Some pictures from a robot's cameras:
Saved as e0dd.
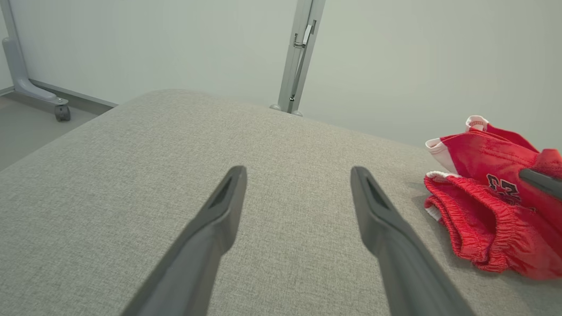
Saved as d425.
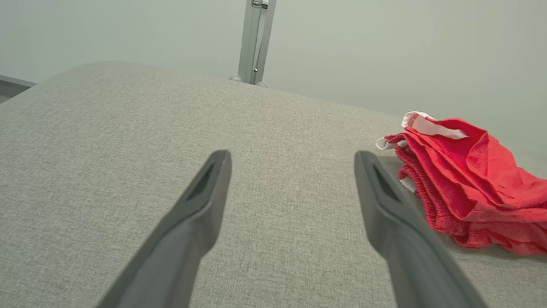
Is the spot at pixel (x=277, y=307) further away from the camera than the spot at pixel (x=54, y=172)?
no
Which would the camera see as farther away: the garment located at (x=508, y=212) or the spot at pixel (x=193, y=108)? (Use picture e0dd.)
the spot at pixel (x=193, y=108)
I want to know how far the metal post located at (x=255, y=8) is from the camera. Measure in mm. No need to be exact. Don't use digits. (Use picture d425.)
six hundred ninety millimetres
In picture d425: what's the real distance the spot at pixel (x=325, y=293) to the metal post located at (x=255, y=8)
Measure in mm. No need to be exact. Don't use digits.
six hundred forty-five millimetres
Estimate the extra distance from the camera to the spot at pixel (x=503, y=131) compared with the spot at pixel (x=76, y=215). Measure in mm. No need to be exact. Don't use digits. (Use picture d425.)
five hundred twenty-three millimetres
